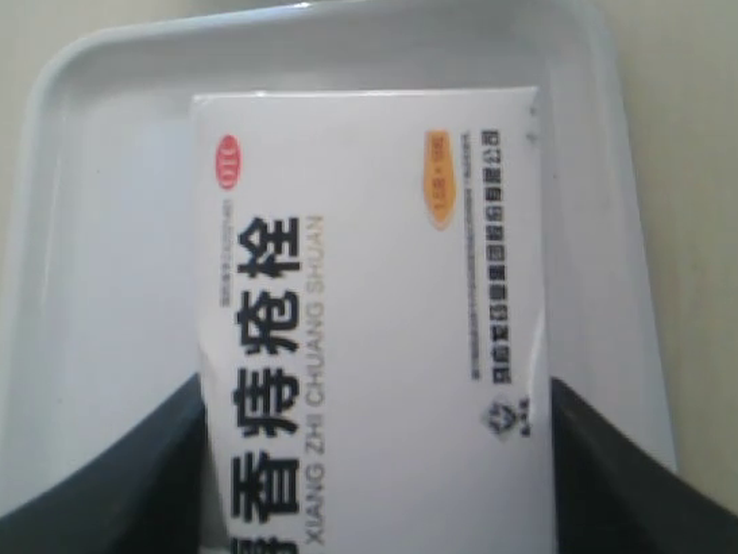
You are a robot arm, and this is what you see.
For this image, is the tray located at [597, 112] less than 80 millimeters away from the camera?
No
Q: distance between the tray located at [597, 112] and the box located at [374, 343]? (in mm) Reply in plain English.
Going straight from the tray located at [597, 112] to the box located at [374, 343] covers 130 millimeters.
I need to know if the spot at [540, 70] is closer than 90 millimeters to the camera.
No
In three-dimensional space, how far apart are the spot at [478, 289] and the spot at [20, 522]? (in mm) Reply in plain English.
From the spot at [478, 289] to the spot at [20, 522] it is 62 millimeters.
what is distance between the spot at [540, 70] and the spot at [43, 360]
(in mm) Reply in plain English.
The Euclidean distance from the spot at [540, 70] to the spot at [43, 360] measures 176 millimeters.
